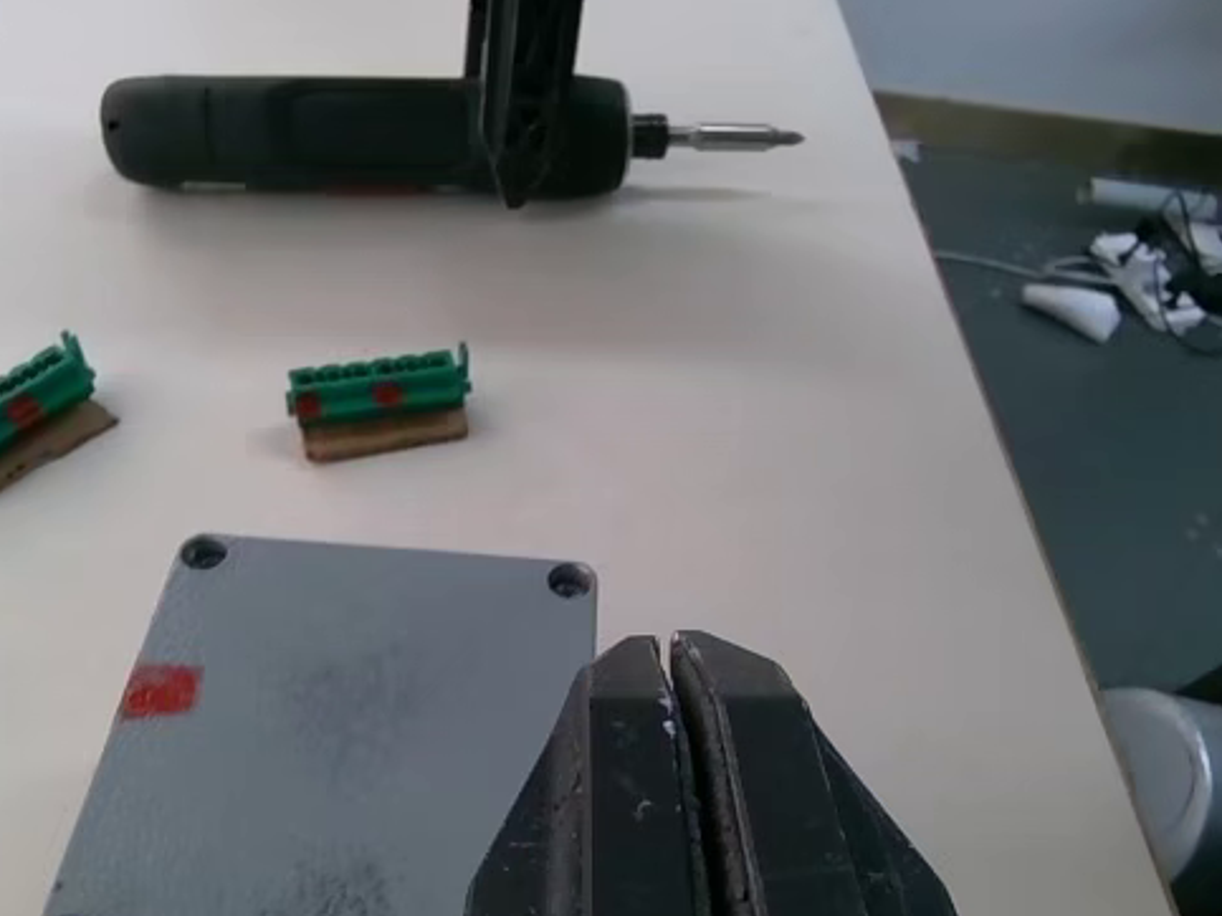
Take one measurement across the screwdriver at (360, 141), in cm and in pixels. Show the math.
Real size ~ 22.8 cm
Edge pixels: (104, 141), (803, 141)
Size in the image = 803 - 104 = 699 px
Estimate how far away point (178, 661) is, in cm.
14.4
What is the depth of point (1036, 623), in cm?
22.6
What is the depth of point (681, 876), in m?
0.062
